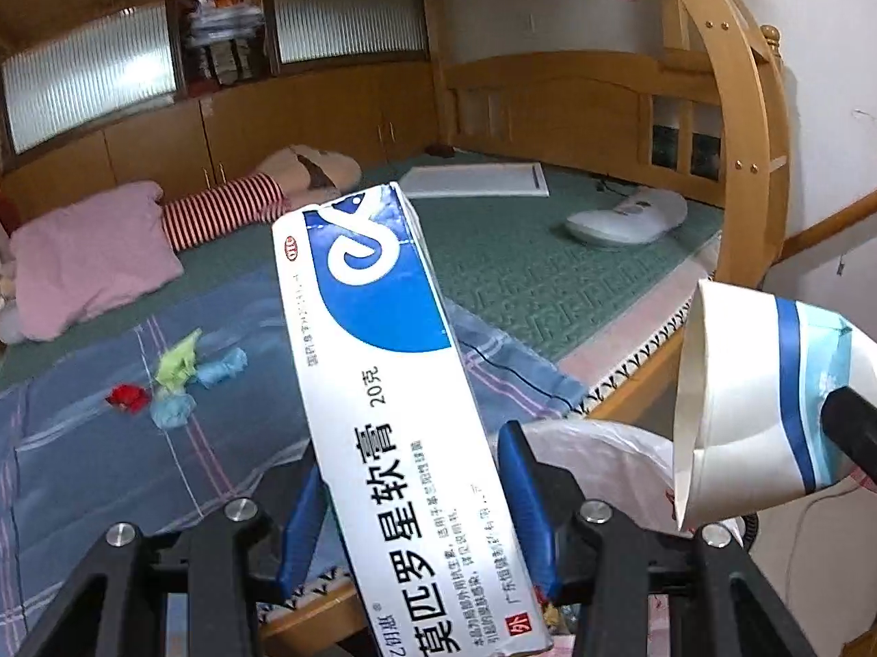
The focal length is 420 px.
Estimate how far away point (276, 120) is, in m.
1.435
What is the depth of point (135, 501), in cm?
36.8
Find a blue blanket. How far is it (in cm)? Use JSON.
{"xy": [161, 484], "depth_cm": 39.2}
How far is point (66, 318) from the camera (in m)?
0.767
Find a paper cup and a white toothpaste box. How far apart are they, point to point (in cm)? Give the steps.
Paper cup: at (762, 360), depth ≈ 9.1 cm
White toothpaste box: at (408, 472), depth ≈ 7.9 cm
Gap in the image plane ≈ 10.3 cm
Depth gap = 9.1 - 7.9 = 1.2 cm
Total distance = √(gap in the image plane² + depth gap²) = √(10.3² + 1.2²) = 10.4 cm
